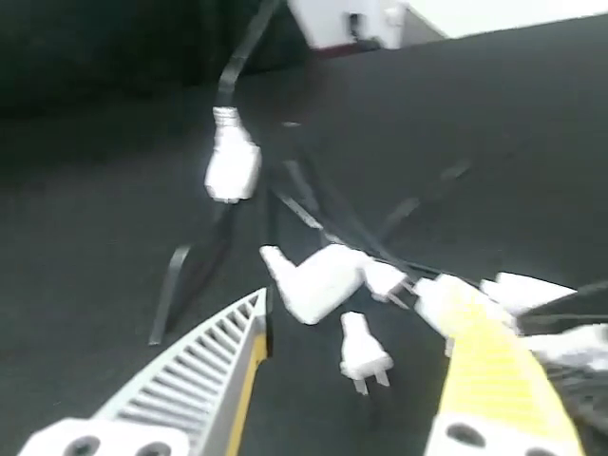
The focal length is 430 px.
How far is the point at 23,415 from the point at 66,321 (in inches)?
2.27

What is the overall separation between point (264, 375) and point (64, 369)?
0.397 feet

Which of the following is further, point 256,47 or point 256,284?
point 256,47

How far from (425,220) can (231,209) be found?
0.143 meters

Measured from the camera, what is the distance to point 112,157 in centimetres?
36.9

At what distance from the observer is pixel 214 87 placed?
42.1 cm

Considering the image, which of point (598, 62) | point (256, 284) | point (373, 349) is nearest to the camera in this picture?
point (373, 349)

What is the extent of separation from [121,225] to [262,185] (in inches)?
4.33

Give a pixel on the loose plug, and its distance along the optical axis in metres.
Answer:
[361, 351], 0.238 metres

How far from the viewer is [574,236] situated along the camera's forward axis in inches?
11.64

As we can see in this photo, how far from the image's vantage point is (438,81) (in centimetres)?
40.8

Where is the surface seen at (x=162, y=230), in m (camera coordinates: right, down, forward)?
(-0.096, 0.005, 0.318)

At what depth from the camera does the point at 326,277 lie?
0.259 meters

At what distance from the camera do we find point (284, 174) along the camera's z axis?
13.60 inches

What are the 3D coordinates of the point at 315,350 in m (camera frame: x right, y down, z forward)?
(0.013, 0.075, 0.257)

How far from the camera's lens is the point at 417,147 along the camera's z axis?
0.356 m

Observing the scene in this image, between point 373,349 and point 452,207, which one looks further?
point 452,207

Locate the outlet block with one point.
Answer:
(318, 283)

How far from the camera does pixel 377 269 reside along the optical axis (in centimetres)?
27.9
